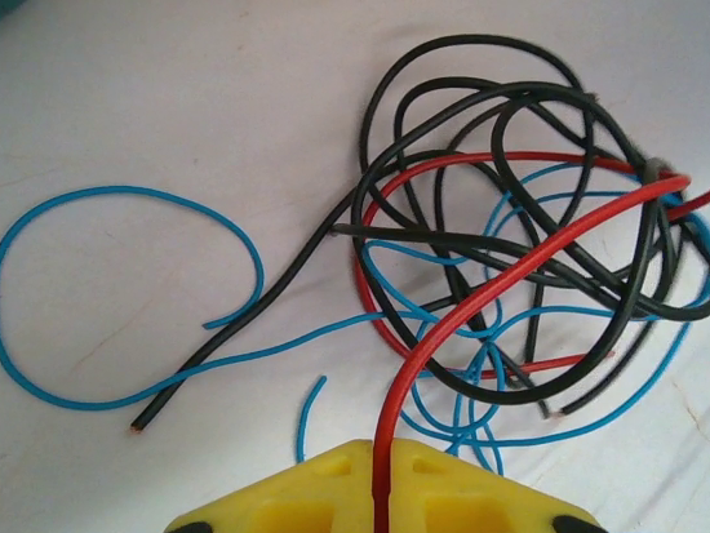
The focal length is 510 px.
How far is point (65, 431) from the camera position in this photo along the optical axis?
12.4 cm

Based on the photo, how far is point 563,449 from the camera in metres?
0.191

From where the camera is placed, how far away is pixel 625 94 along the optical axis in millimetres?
246

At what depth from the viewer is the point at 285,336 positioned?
0.500 feet

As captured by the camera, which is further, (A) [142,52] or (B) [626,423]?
(B) [626,423]

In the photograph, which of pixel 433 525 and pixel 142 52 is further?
pixel 142 52

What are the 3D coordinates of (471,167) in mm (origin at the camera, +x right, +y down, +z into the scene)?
(45, -38, 195)

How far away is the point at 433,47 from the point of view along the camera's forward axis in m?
0.191

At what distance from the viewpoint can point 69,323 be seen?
0.129 meters

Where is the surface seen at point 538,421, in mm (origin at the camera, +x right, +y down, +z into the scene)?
(70, 59, 188)

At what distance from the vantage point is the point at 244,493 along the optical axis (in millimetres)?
71

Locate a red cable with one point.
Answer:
(389, 408)

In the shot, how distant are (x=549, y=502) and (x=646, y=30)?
283mm

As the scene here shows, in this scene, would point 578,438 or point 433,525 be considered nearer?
point 433,525

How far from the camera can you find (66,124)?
137 mm

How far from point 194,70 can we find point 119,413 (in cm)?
10.0

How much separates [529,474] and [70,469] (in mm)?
148

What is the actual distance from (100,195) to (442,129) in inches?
4.68
